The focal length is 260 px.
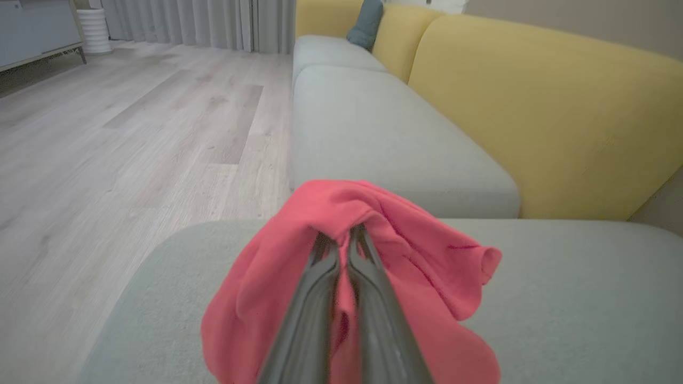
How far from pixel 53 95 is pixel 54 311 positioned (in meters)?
1.70

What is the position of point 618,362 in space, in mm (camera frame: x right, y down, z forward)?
(315, 181, 273)

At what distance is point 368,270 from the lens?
0.08 metres

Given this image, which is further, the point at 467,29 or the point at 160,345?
the point at 467,29

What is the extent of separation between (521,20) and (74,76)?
9.340 ft

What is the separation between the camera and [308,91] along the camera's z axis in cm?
104.3

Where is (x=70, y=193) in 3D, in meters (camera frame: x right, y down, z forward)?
(-0.971, -0.034, 0.890)

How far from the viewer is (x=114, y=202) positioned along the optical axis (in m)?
0.89

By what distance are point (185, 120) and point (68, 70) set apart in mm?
1422

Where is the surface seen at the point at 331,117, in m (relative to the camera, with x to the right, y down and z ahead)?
(-0.031, -0.263, 0.796)

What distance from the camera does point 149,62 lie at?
2.26 metres

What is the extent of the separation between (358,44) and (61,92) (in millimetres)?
2077

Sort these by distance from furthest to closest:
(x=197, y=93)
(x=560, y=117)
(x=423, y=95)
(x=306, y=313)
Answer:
1. (x=197, y=93)
2. (x=423, y=95)
3. (x=560, y=117)
4. (x=306, y=313)

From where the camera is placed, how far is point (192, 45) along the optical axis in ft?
9.90

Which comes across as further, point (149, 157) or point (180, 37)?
point (180, 37)

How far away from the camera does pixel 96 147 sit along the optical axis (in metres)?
1.13

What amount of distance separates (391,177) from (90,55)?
3.20 meters

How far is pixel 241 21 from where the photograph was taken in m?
2.92

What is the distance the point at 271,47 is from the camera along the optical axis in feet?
10.39

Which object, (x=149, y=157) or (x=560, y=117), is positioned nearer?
(x=560, y=117)

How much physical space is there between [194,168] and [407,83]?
1.21m

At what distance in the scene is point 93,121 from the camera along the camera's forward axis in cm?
130.6

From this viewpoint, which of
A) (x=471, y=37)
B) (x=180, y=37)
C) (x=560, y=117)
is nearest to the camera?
(x=560, y=117)
